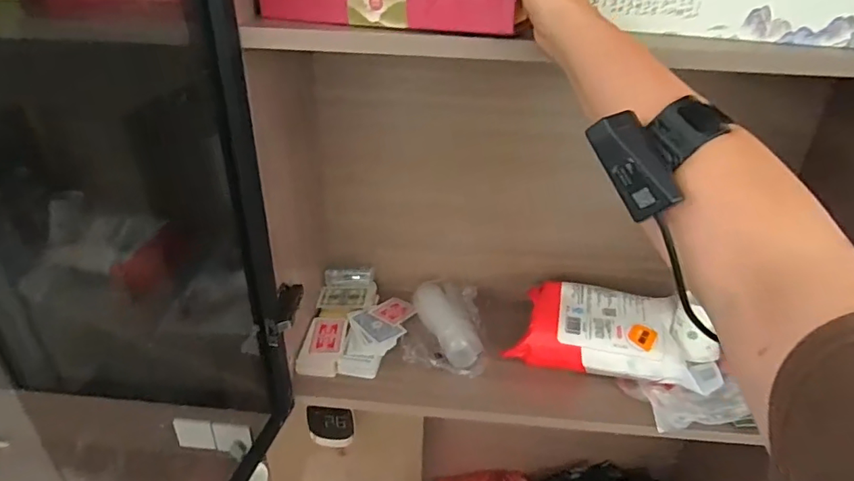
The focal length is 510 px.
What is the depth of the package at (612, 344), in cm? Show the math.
Endpoints: (506, 350), (720, 386)
Physical size ≈ 32.8 cm
Apparent size = sqrt((720 - 506)^2 + (386 - 350)^2) = 217 px
Depth = focal length * physical size / apparent size = 510 * 32.8 / 217 = 77.1 cm
